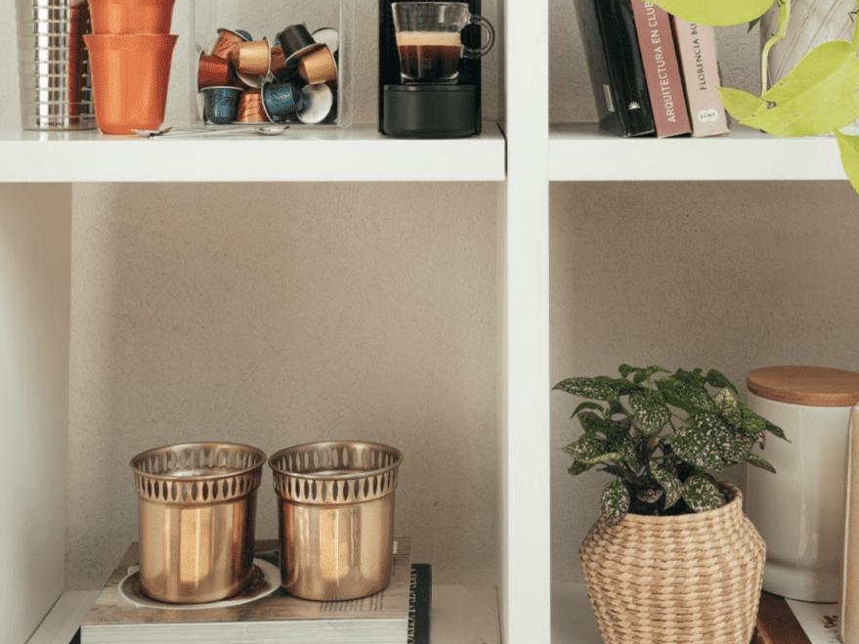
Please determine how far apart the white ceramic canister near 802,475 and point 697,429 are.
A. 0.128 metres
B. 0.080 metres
A.

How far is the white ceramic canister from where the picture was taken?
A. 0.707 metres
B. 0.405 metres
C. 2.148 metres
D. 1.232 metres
D.

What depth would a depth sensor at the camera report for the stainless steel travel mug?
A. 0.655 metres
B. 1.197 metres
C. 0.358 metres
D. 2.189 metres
B.

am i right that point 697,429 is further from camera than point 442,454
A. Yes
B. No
B.

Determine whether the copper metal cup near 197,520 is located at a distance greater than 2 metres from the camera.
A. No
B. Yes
A.

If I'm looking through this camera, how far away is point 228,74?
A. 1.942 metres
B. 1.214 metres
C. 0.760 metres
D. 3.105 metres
B.

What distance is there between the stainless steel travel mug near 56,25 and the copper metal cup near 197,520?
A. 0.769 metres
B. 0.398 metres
B.

